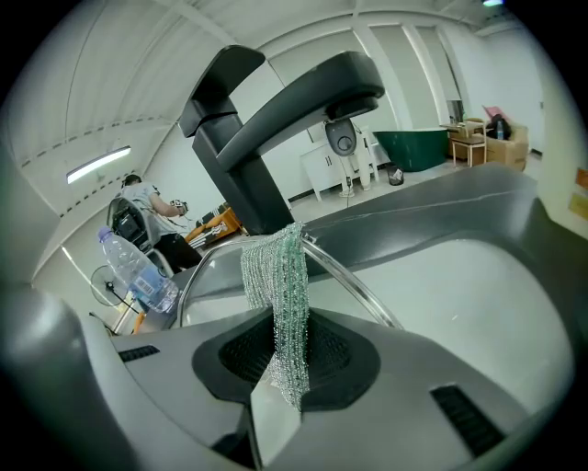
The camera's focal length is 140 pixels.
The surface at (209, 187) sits 2.601 m from the camera.
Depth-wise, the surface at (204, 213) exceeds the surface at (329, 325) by 2.933 m.
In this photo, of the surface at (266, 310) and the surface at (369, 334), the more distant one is the surface at (266, 310).
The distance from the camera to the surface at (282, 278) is 0.095 m.
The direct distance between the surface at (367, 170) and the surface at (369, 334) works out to 2.064 m.
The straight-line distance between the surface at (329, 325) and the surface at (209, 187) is 3.290 m.
